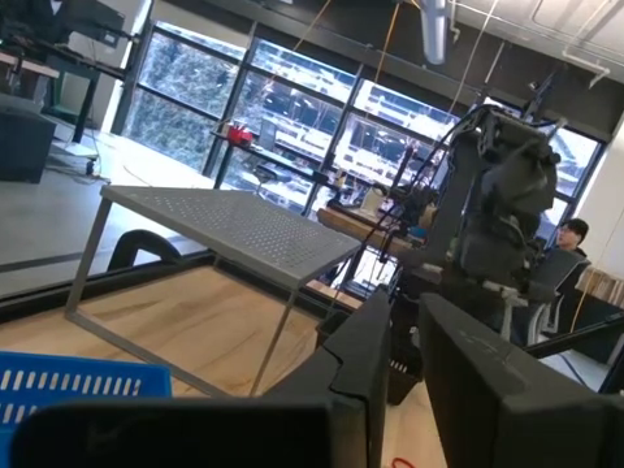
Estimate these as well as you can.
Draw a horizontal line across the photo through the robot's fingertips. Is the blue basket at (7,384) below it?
Yes.
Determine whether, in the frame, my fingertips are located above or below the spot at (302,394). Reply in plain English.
The fingertips appear above the spot at (302,394) in the frame.
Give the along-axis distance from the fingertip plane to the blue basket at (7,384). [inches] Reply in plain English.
The gripper's remaining advance to be level with the blue basket at (7,384) is 5.7 inches.
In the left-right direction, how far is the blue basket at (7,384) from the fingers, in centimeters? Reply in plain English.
Relative to the jaws, the side-to-side position of the blue basket at (7,384) is 26.6 centimeters to the left.
